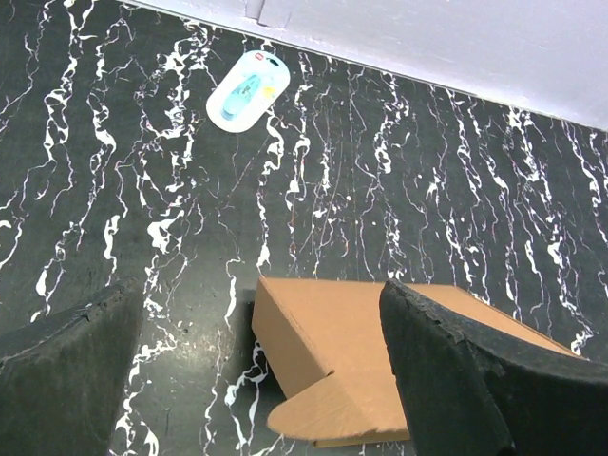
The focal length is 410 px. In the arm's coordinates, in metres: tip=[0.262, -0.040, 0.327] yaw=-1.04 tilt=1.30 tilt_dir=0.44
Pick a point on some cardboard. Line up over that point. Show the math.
Cardboard: at (340, 410)
Spot straight below the gripper: (173, 363)
Gap right in the picture ≈ 0.088 m
Gap up in the picture ≈ -0.044 m
Picture right, in the arm's axes = (cos(yaw), sin(yaw)) = (cos(-1.04), sin(-1.04)) = (0.506, -0.862)
Picture up, in the arm's axes = (-sin(yaw), cos(yaw)) = (0.862, 0.506)
Move = gap right × picture right + gap up × picture up = 0.088 × (0.506, -0.862) + (-0.044) × (0.862, 0.506) = (0.007, -0.098) m
Goal = tip + move = (0.262, -0.040) + (0.007, -0.098) = (0.269, -0.138) m
Length of the move = √(0.007² + (-0.098)²) = 0.098 m
Lined up to begin with (within 0.02 m)? 0.098 ≥ 0.02, so no
